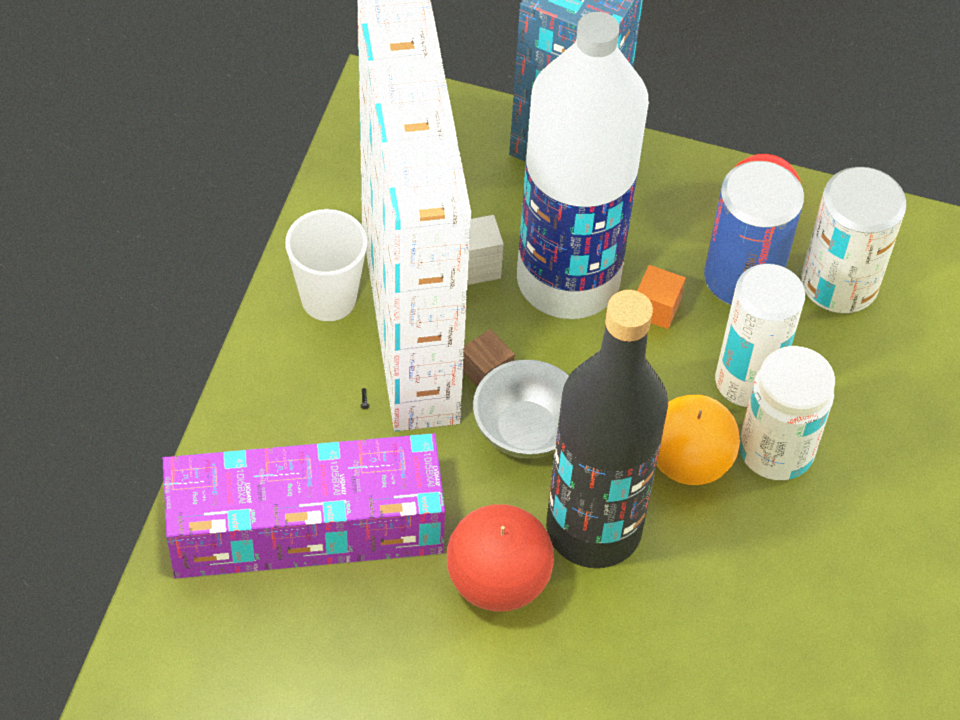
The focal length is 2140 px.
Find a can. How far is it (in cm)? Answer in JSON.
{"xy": [752, 224], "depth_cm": 169.6}
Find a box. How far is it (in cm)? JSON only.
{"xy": [303, 505], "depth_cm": 160.0}
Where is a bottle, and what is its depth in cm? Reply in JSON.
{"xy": [580, 173], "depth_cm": 162.0}
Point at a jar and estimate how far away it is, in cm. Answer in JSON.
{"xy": [787, 413], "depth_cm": 162.2}
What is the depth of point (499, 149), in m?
1.879
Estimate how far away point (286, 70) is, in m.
3.061
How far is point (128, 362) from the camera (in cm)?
278.3
